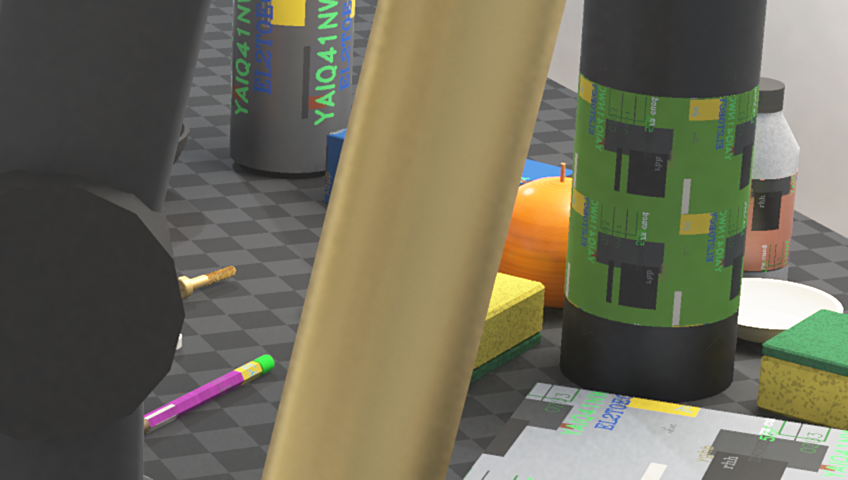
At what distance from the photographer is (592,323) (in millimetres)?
1267

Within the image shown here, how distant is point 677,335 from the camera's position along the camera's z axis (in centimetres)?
125.5

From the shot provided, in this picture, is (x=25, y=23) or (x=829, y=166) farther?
(x=829, y=166)

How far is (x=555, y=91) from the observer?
1.822 metres

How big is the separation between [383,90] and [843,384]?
64.9cm

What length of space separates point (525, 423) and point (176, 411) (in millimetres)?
164

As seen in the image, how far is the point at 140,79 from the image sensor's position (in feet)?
2.756

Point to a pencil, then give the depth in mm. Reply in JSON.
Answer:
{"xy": [207, 393], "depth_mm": 1234}

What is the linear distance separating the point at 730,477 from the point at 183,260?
40.2 cm

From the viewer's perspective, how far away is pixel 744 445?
1192 millimetres

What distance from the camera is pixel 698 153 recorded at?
1.227m

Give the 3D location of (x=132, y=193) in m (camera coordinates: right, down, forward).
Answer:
(-0.097, -0.015, 0.856)

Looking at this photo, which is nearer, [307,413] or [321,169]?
[307,413]

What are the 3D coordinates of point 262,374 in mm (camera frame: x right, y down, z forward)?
(-80, 66, 1274)

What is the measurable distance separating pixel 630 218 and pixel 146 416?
0.250 metres

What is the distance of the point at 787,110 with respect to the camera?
1.686 m

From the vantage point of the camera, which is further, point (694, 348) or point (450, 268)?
point (694, 348)

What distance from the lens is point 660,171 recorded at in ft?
4.030
